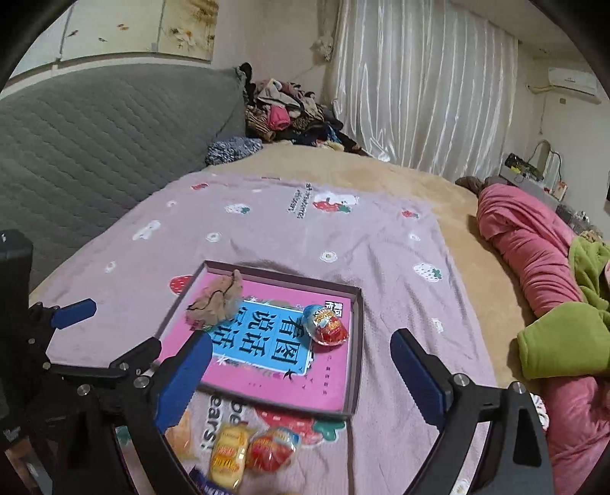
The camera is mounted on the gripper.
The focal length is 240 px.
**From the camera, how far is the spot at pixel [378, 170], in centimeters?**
113.0 centimeters

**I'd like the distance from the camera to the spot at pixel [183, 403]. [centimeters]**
7.5 centimeters

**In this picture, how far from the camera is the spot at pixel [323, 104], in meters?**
2.030 meters

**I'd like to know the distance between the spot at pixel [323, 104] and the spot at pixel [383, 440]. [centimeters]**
264.2 centimeters

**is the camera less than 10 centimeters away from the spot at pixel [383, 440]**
nope

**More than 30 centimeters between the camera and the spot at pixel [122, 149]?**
yep

